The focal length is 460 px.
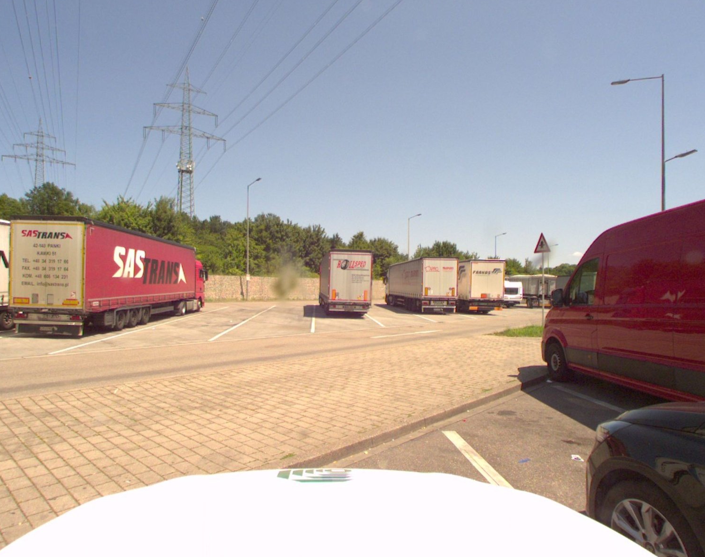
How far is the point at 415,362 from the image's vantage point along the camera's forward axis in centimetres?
954

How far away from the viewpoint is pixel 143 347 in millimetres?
13179

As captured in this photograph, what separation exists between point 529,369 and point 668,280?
3.66 meters

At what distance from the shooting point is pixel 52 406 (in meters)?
5.33

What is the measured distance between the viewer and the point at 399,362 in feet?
30.9

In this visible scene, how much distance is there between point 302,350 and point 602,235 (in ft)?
24.6

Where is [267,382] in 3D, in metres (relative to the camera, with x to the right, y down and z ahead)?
(-1.37, 1.63, 7.10)

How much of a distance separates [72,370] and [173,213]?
125 feet

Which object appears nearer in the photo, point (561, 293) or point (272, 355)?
point (561, 293)

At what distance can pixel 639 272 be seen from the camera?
20.4 ft

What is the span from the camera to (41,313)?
14.8m

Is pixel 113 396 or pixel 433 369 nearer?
pixel 113 396

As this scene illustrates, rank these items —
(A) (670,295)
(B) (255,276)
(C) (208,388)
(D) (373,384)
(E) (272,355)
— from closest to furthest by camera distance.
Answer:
(A) (670,295), (C) (208,388), (D) (373,384), (E) (272,355), (B) (255,276)

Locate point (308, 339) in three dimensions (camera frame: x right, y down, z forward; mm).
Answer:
(-1587, 2086, 15666)

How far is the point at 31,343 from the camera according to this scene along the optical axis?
43.8 ft

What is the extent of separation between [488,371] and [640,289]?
10.1 feet

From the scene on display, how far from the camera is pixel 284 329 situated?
19.4 meters

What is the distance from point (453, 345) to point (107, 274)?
12.3 m

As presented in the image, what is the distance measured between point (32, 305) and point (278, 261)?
1564 inches

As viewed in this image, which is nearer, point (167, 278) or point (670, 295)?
point (670, 295)

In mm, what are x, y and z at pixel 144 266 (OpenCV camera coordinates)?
(-9266, -514, 19402)

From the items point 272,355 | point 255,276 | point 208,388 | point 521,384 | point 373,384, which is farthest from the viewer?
point 255,276

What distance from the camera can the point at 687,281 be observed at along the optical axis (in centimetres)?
537
